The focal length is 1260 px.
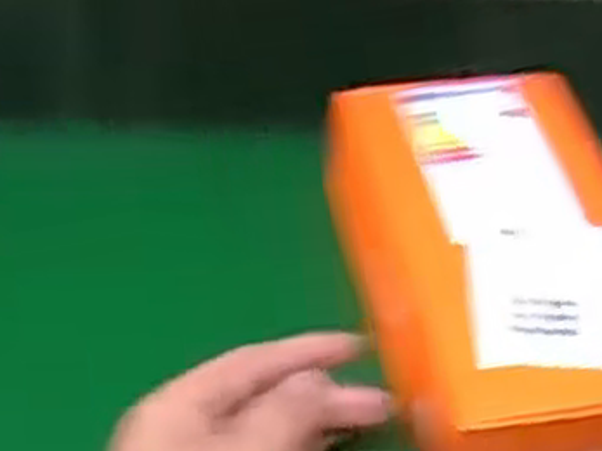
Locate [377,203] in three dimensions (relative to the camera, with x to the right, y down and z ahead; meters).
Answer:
(0.032, -0.009, 0.522)

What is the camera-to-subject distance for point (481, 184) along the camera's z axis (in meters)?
0.52

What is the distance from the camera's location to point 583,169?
1.708ft

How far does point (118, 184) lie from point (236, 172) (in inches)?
3.46

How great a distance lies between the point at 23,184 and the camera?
0.82 m

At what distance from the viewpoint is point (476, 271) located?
0.48 metres

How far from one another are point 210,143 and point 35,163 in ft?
0.43

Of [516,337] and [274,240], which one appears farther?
[274,240]

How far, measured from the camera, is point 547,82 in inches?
22.20

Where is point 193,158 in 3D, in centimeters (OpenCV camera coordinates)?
(-7.5, -4.7, 88.4)

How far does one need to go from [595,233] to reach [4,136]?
1.445 feet

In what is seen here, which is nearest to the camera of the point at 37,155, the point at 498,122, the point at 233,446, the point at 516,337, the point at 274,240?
the point at 233,446

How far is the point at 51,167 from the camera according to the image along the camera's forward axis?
826mm

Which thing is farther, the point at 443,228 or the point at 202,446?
the point at 443,228

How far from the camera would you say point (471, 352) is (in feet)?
1.47

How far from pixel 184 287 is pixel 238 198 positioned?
7.4cm

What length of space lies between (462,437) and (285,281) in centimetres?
47.5

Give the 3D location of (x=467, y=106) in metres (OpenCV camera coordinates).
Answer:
(0.073, -0.052, 0.550)

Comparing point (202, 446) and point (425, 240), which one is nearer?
point (202, 446)

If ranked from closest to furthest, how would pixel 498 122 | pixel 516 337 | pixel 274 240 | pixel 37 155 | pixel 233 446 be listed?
1. pixel 233 446
2. pixel 516 337
3. pixel 498 122
4. pixel 37 155
5. pixel 274 240

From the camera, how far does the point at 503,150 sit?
531mm

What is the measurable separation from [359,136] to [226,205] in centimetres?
35.7

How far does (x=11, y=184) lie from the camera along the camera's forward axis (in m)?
0.81
